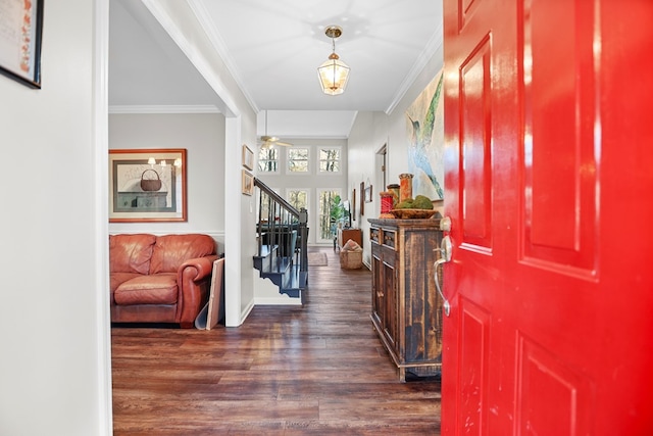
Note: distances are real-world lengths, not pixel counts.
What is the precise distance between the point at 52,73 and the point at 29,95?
0.14 metres

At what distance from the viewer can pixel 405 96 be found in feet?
11.8

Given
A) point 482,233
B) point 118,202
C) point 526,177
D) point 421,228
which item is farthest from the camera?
point 118,202

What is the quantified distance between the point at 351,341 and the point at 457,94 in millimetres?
2430

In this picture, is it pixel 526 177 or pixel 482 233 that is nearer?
pixel 526 177

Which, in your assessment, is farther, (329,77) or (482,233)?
(329,77)

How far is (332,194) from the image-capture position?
35.6ft

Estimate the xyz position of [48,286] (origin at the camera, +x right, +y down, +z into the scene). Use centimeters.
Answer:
(-88, 22, 101)

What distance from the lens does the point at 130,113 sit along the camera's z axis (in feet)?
13.4

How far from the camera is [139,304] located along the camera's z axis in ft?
10.6

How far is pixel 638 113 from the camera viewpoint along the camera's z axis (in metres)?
0.50

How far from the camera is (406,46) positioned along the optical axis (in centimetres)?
268

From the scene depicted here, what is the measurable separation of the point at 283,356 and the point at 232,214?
1507 mm

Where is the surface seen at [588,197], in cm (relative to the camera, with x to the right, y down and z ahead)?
(46, -4, 56)

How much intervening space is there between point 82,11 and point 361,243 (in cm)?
688

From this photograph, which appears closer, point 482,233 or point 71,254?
point 482,233

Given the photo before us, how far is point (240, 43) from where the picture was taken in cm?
261

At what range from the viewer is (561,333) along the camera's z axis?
0.62 m

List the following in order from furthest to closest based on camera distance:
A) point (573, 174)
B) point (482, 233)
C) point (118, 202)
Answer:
point (118, 202)
point (482, 233)
point (573, 174)

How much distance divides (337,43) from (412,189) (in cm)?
149

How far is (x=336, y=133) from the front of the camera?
1012 centimetres

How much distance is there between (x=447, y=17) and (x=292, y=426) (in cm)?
208

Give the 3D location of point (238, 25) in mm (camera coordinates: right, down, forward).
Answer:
(-654, -1428, 2359)
